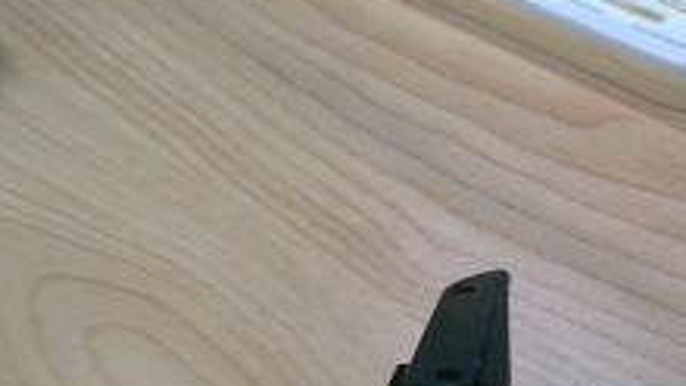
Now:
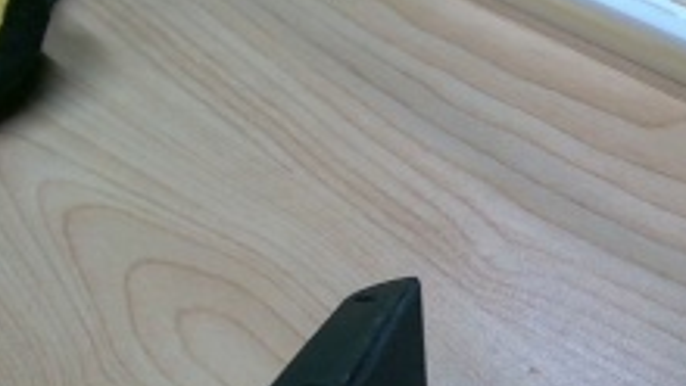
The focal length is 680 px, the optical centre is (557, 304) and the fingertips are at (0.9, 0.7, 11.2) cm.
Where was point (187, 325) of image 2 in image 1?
[98, 343]
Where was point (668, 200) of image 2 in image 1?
[598, 200]
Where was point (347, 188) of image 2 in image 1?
[270, 195]
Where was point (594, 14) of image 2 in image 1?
[522, 13]
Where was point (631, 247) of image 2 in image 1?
[561, 248]
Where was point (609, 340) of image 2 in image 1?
[539, 344]
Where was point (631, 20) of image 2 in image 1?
[560, 19]
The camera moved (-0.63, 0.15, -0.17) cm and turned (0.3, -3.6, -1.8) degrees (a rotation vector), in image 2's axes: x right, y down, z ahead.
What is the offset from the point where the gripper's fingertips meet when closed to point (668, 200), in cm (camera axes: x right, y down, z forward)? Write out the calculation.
Same point in image 1: (598, 200)
Lens distortion: small
Corrected for the turn = (598, 200) rotated by (-0.3, 3.6, 1.8) degrees = (644, 205)
Shift in x = 644 - 668 = -24 px
Pixels from centre = 644 - 557 = 87 px
Depth = (focal length * move right - pixels from centre * move ahead) / shift = (680 * (-0.63) - 87 * (-0.17)) / (-24) = (-428.4 - (-14.79)) / (-24) = -413.61 / (-24) = 17.2 cm
Right of the camera = (x - centre x) * depth / focal length = (668 - 557) * 17.2 / 680 = 2.8 cm
Down from the camera = (y - centre y) * depth / focal length = (200 - 304) * 17.2 / 680 = -2.6 cm
Offset = (right, down, depth) - fingertips = (2.8, -2.6, 17.2) - (0.9, 0.7, 11.2) = (1.9, -3.3, 6.0) cm
Is that point where the fingertips would close? no
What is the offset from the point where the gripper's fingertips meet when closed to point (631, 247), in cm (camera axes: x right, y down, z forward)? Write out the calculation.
Same point in image 1: (561, 248)
Lens distortion: small
Corrected for the turn = (561, 248) rotated by (-0.3, 3.6, 1.8) degrees = (605, 252)
Shift in x = 605 - 631 = -26 px
Pixels from centre = 605 - 557 = 48 px
Depth = (focal length * move right - pixels from centre * move ahead) / shift = (680 * (-0.63) - 48 * (-0.17)) / (-26) = (-428.4 - (-8.16)) / (-26) = -420.24 / (-26) = 16.2 cm
Right of the camera = (x - centre x) * depth / focal length = (631 - 557) * 16.2 / 680 = 1.8 cm
Down from the camera = (y - centre y) * depth / focal length = (247 - 304) * 16.2 / 680 = -1.4 cm
Offset = (right, down, depth) - fingertips = (1.8, -1.4, 16.2) - (0.9, 0.7, 11.2) = (0.9, -2.1, 5.0) cm
Is that point where the fingertips would close? no
